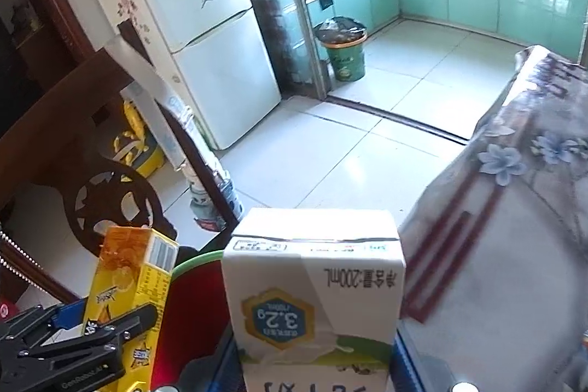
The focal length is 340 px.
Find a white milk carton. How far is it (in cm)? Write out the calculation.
Location: (313, 338)
Opposite edges: (233, 332), (394, 335)
Size in the image = √((394 − 233)² + (335 − 332)²) = 161 px
Physical size ≈ 4.9 cm
Depth = focal length × physical size / size in the image = 340 × 4.9 / 161 = 10.3 cm
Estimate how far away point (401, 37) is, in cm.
205.4
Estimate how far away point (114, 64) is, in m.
0.396
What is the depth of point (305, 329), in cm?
9.6
